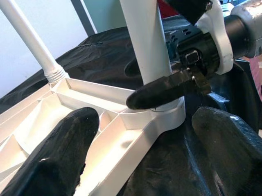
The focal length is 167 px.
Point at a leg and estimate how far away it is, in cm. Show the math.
Pixel: (144, 40)
Opposite edges: (132, 42), (163, 33)
Size in pixels = √((163 − 132)² + (42 − 33)²) = 32 px
Real size ≈ 3.3 cm
Depth = focal length × real size / size in pixels = 167 × 3.3 / 32 = 17.2 cm
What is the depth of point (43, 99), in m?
0.36
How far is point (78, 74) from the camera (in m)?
0.48
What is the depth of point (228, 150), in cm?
6.9
